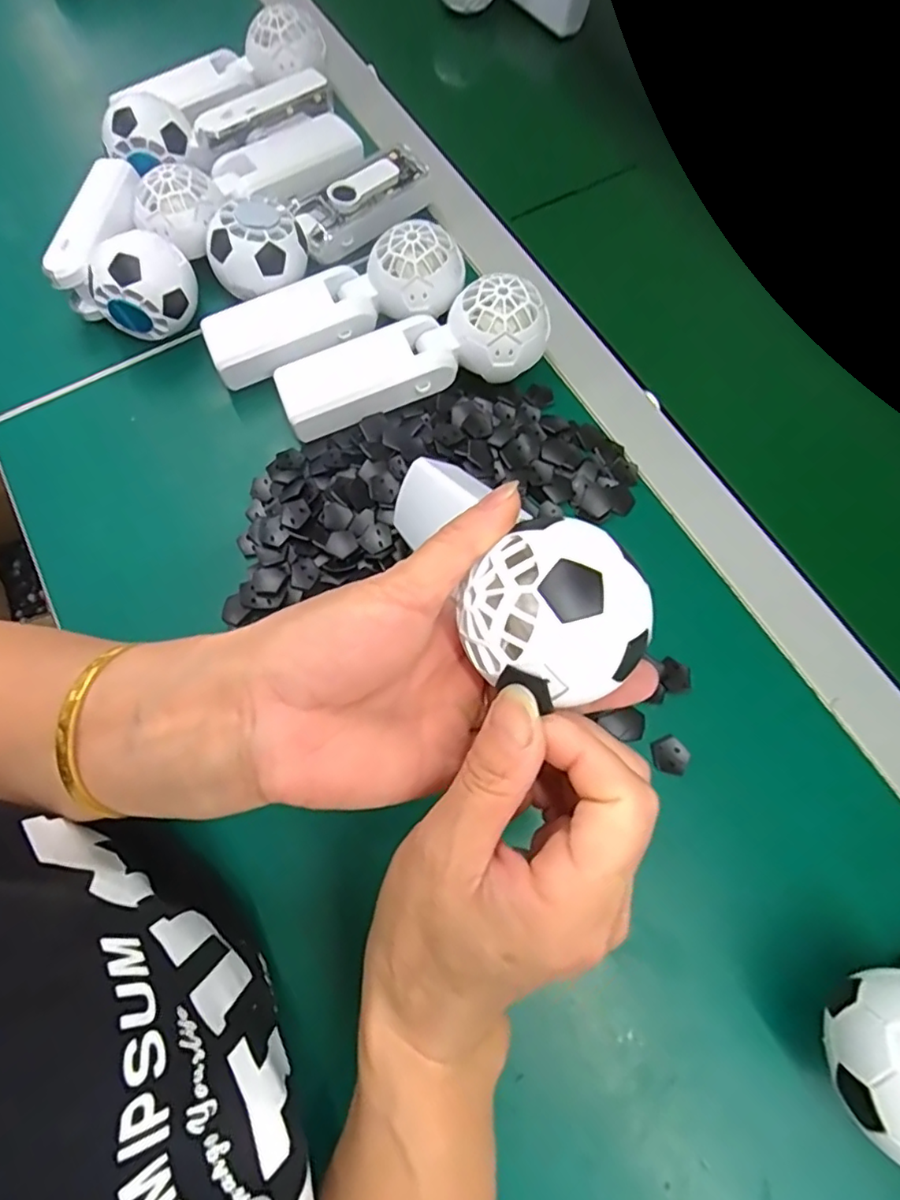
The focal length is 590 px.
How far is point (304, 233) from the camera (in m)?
0.38
